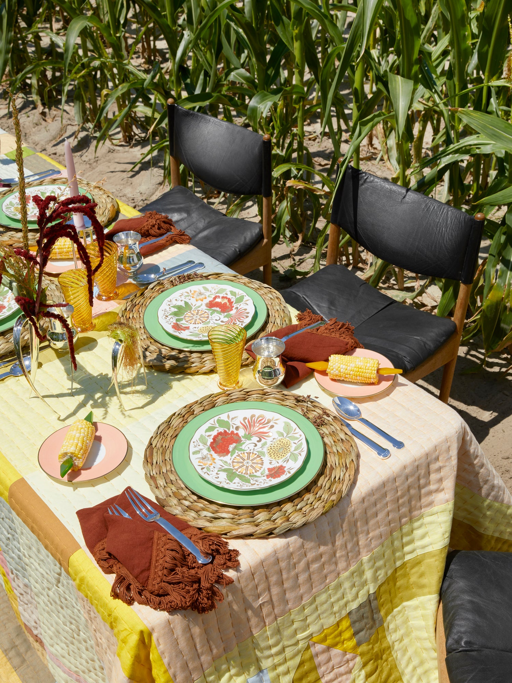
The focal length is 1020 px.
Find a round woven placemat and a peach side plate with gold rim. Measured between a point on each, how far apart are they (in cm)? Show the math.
Round woven placemat: at (252, 515), depth ≈ 178.9 cm
Peach side plate with gold rim: at (95, 458), depth ≈ 191.9 cm
Gap in the image plane ≈ 30.7 cm
Depth gap = 191.9 − 178.9 = 13.0 cm
Distance = √(gap in the image plane² + depth gap²) = √(30.7² + 13.0²) = 33.3 cm
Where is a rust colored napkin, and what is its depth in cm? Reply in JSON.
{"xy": [155, 558], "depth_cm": 171.3}
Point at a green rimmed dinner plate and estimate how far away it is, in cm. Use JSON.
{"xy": [254, 493], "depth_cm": 181.4}
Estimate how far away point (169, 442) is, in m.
1.93
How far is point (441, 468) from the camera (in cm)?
197.5
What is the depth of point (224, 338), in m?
2.02
